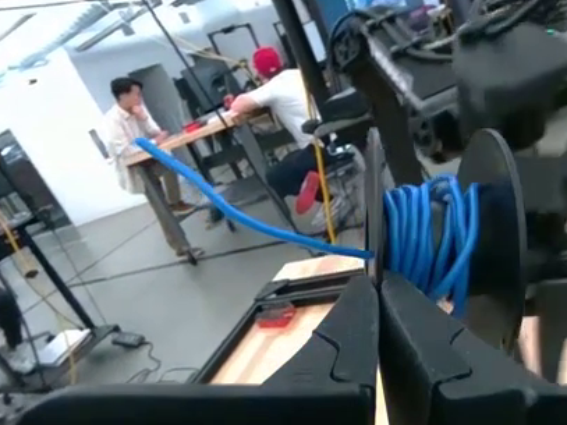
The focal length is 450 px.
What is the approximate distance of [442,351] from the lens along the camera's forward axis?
0.063 metres

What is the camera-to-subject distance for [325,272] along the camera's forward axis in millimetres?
920

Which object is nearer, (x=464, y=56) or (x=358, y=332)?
(x=358, y=332)

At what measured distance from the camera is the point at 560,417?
0.033 meters

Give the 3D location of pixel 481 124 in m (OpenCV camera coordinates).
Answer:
(0.126, -0.056, 0.274)

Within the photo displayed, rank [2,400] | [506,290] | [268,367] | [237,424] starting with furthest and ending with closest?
[2,400]
[268,367]
[506,290]
[237,424]

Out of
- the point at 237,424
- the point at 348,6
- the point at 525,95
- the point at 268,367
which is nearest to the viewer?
the point at 237,424

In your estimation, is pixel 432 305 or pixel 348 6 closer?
pixel 432 305

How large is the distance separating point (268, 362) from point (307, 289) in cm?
18.6

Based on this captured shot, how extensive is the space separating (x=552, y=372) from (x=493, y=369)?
23.0 centimetres

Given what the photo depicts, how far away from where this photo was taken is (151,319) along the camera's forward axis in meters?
3.104

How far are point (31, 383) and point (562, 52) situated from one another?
3.210 m

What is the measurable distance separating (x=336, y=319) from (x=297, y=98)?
2.711 m

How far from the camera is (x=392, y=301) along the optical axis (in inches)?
3.27

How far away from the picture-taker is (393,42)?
0.471m

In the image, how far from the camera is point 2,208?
250.7cm

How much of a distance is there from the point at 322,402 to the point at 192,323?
2.877 m

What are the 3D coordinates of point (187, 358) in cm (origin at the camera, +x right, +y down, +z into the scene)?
(-49.2, 76.5, 242.5)

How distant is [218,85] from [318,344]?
3.789 meters

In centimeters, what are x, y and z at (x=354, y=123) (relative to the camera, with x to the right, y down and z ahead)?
(16.8, -20.8, 104.3)

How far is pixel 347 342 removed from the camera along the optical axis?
0.221 ft

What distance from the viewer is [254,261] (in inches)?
129.07

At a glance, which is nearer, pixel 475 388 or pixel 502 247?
pixel 475 388
